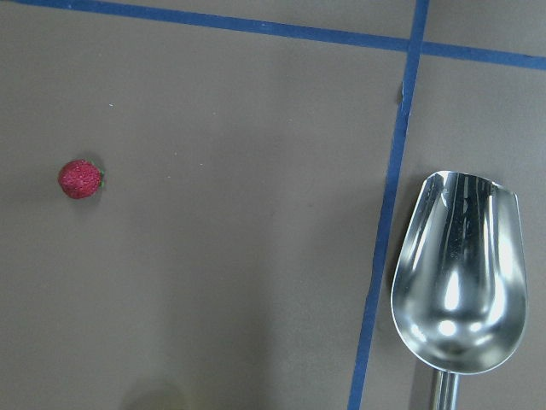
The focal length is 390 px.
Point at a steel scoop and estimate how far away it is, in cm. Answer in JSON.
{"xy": [459, 294], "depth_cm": 30.2}
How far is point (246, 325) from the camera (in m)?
0.336
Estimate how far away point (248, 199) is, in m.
0.330
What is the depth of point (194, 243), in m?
0.335
